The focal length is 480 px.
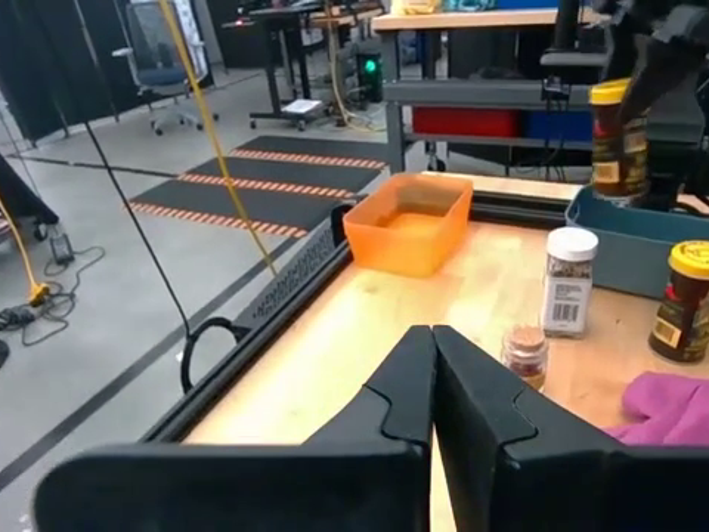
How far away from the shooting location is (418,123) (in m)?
2.484

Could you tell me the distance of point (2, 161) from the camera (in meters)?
2.640

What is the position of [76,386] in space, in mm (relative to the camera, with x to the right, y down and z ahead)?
(-1008, 438, 1784)

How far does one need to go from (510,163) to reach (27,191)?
8.873 ft

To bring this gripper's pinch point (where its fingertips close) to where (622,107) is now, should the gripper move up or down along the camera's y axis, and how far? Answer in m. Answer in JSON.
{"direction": "up", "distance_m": 0.166}

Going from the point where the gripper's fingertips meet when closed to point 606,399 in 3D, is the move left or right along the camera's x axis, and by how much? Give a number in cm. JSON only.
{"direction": "right", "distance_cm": 20.5}

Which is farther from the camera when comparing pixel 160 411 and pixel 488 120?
pixel 488 120

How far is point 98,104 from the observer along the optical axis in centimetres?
499.8

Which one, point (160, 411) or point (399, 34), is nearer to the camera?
point (160, 411)

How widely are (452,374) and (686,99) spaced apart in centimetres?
61.8

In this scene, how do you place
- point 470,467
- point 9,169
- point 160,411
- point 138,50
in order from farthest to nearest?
point 138,50, point 9,169, point 160,411, point 470,467

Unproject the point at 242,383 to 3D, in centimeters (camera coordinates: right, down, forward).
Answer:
(-10.9, 11.5, 47.6)

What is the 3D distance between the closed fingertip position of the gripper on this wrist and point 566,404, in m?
0.360

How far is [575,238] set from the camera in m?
0.438

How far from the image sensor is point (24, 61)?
14.455 feet

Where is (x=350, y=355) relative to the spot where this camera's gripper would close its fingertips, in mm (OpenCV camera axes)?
(-20, 72, 386)

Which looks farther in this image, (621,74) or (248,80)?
(248,80)

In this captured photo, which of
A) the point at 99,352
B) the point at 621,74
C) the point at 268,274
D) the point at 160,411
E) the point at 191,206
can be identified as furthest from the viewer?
the point at 191,206

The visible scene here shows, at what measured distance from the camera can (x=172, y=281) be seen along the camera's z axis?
2334 millimetres

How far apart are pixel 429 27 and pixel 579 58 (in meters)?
1.204

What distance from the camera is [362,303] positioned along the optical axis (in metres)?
0.570

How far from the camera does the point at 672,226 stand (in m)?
0.566

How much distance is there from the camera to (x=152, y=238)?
2762 millimetres

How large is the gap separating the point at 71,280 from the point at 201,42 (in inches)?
162.06

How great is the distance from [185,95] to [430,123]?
3.837 metres

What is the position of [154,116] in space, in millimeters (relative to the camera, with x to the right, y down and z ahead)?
(-2092, -1574, 5150)

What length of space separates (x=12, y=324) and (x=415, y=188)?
2.176m
